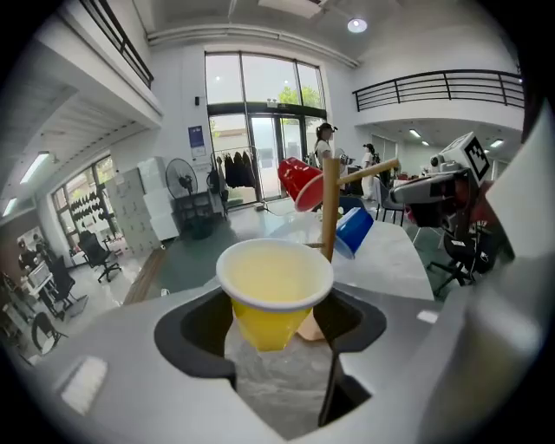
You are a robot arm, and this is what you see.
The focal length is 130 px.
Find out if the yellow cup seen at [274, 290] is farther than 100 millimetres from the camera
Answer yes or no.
no
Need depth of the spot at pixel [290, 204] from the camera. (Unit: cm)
about 347.6 centimetres
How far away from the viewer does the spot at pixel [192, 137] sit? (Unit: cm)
about 227.8 centimetres
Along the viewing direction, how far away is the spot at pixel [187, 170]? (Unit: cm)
about 246.4 centimetres
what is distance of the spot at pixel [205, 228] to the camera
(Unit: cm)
about 242.2 centimetres
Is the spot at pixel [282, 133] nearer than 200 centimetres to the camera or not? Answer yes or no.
no
